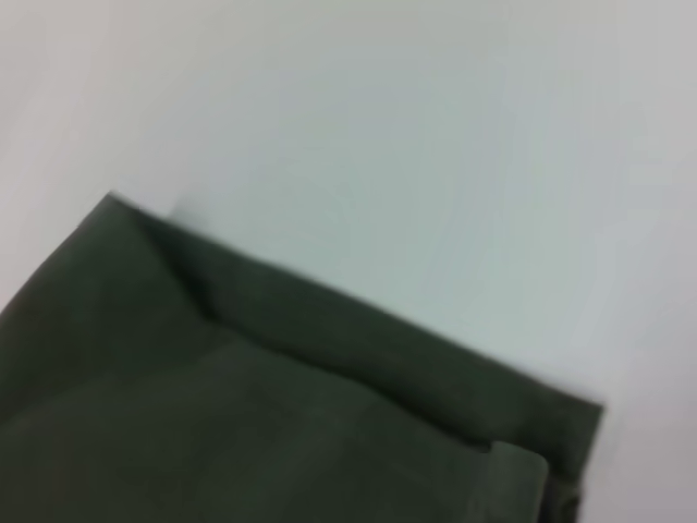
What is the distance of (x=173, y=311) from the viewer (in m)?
0.292

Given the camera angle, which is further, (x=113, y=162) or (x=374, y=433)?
(x=113, y=162)

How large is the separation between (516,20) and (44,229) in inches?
10.57

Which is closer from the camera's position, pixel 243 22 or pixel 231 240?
pixel 231 240

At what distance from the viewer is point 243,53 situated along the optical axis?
363 mm

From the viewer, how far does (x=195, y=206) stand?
13.21 inches

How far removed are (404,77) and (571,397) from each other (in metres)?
0.171

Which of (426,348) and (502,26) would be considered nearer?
(426,348)

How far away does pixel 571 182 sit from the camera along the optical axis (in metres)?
0.279

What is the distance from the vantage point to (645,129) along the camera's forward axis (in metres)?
0.279

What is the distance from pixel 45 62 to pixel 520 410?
1.152 ft

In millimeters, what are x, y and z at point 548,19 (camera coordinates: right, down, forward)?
(91, -115, 313)

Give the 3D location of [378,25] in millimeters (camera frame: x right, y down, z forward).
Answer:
(12, -123, 342)

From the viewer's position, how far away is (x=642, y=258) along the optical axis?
25.9 cm

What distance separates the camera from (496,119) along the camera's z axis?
301 mm

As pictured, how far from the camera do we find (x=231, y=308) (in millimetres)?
300

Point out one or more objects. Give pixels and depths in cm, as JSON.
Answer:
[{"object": "shirt", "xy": [218, 414], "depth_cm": 27.6}]

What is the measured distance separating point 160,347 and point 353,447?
0.098m
